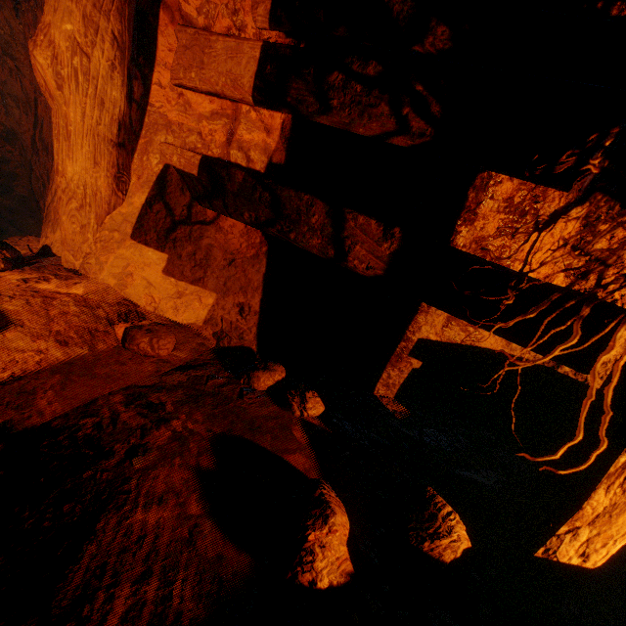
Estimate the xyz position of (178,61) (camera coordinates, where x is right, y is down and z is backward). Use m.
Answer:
(-0.67, -1.26, -1.57)

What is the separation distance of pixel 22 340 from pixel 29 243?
156cm

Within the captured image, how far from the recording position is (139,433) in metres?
1.28

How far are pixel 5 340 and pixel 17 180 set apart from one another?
3955mm

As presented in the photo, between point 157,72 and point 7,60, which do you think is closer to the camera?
point 157,72

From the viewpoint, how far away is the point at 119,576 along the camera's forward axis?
2.83 ft

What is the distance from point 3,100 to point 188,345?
3.92m

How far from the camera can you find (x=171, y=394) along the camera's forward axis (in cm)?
150

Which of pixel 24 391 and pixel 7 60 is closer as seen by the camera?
pixel 24 391

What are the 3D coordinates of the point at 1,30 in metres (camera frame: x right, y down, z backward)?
(-2.86, -2.59, -2.87)

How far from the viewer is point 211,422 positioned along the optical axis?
143cm

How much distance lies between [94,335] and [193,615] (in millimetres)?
1215

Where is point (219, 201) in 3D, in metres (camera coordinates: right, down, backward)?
(-0.49, -0.58, -1.64)

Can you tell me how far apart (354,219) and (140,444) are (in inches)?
49.6

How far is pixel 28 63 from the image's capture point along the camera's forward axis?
2850 mm

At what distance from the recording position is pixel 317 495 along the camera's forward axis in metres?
1.09

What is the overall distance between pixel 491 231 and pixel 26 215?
17.4 ft

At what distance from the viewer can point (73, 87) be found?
148 centimetres

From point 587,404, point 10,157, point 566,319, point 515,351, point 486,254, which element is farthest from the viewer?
point 10,157

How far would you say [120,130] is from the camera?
164cm

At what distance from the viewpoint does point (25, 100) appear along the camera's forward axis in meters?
3.12

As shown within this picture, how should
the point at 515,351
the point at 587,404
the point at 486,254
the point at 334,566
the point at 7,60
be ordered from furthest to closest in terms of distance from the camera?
1. the point at 7,60
2. the point at 515,351
3. the point at 486,254
4. the point at 334,566
5. the point at 587,404

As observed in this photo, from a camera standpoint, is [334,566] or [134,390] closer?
[334,566]
